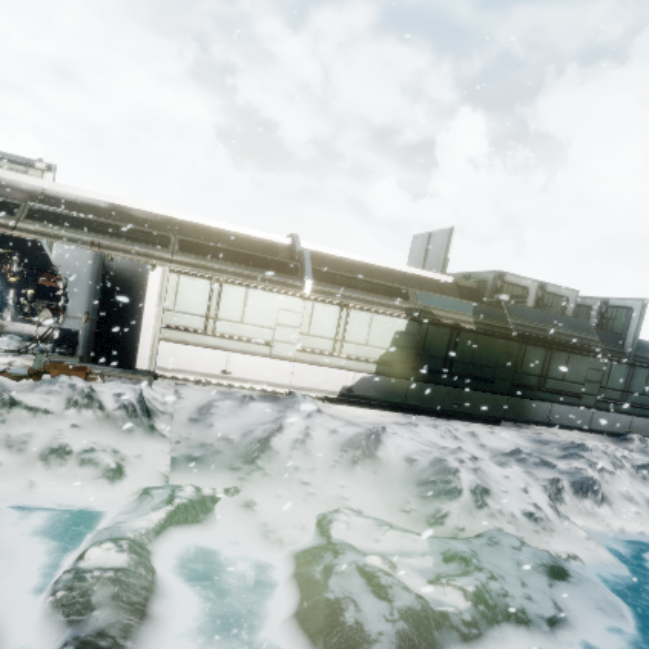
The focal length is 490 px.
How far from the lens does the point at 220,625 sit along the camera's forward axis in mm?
5158

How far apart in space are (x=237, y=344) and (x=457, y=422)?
23.7ft

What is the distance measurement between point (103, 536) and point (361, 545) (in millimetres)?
3622

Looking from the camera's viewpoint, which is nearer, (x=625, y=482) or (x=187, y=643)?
(x=187, y=643)

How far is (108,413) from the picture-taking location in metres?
9.06

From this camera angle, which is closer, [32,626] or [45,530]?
[32,626]

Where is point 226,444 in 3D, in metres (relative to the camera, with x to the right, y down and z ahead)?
(-1.92, 2.37, 9.35)

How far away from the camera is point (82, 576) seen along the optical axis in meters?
4.84

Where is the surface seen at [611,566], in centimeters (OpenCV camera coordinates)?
(512, 434, 841)

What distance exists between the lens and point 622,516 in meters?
10.9

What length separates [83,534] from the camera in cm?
645

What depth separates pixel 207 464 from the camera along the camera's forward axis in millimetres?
8774

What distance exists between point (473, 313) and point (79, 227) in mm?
13458

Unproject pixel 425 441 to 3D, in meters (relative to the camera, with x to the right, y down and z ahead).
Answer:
(2.47, 2.89, 11.79)

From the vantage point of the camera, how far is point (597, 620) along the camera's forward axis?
6.49 meters

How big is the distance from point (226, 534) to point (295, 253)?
10.2 meters

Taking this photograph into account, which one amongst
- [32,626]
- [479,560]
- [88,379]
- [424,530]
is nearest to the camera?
[32,626]

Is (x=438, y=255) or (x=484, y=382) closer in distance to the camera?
(x=484, y=382)

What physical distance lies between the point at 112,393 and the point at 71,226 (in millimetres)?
8942

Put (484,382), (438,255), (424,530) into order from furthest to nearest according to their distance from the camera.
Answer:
(438,255) > (484,382) > (424,530)

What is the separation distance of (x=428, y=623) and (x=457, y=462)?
493 centimetres

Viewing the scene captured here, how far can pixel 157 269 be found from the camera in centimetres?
1254

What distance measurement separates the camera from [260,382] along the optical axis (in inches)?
526
